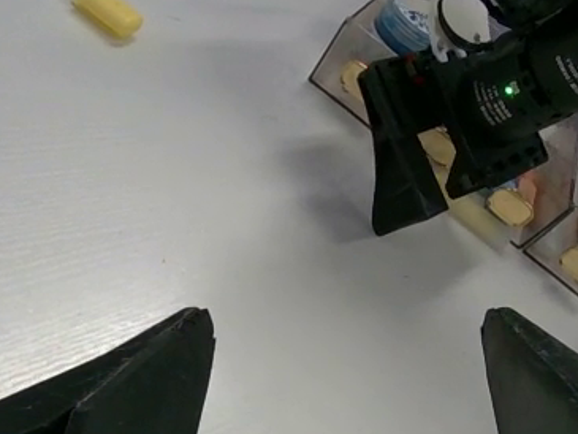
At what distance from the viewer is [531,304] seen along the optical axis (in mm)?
484

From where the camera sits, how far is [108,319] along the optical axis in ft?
1.02

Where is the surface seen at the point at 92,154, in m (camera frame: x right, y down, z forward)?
(-0.109, -0.035, 0.369)

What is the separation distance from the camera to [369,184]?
477mm

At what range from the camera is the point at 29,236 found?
32.0 cm

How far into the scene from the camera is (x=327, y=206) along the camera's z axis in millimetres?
438

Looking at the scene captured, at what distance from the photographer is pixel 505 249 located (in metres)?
0.51

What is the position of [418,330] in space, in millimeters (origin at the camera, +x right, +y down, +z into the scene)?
(87, 76, 405)

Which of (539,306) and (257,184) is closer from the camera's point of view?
(257,184)

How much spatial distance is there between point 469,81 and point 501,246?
0.19 m

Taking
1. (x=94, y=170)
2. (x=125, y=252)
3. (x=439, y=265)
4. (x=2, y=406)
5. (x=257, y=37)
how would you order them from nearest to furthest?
(x=2, y=406)
(x=125, y=252)
(x=94, y=170)
(x=439, y=265)
(x=257, y=37)

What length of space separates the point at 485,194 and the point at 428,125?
14.6cm

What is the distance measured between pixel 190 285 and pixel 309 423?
0.10 m

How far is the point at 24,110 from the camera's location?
36.6cm

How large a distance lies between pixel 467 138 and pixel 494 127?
18 millimetres

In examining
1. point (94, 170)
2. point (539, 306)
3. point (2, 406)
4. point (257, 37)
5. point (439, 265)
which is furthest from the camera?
point (257, 37)

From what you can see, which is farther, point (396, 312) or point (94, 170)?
point (396, 312)

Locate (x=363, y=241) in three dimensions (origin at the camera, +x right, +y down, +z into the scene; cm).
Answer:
(5.3, 1.7, 43.3)

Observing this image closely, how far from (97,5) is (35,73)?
0.241 ft

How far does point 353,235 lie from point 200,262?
122 millimetres

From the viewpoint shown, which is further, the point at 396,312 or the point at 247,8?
the point at 247,8

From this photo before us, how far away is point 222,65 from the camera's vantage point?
479 mm

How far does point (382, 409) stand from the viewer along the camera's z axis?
1.151 ft
